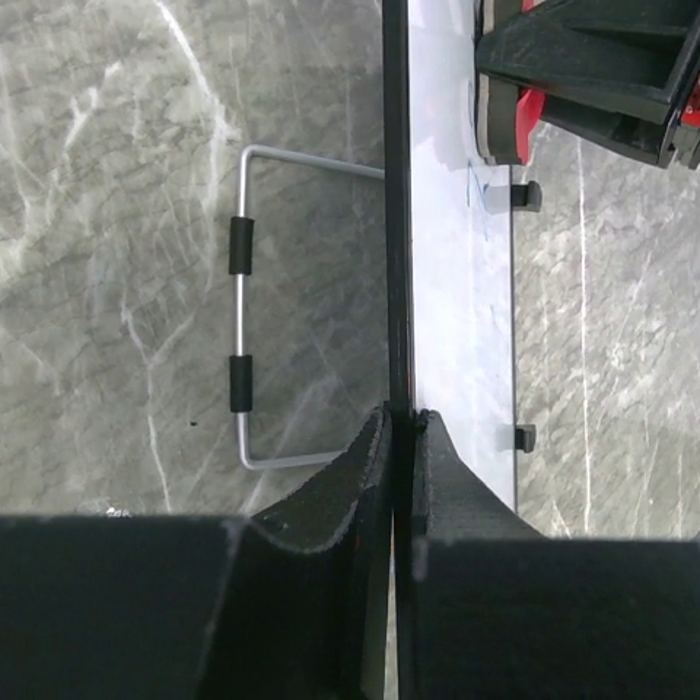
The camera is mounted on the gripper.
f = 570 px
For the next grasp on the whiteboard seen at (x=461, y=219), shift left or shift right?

Looks like right.

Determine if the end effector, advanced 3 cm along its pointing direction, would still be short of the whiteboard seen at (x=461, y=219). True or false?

True

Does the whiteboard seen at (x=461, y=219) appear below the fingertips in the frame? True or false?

False.

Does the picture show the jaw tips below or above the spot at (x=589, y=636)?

The jaw tips appear above the spot at (x=589, y=636) in the picture.

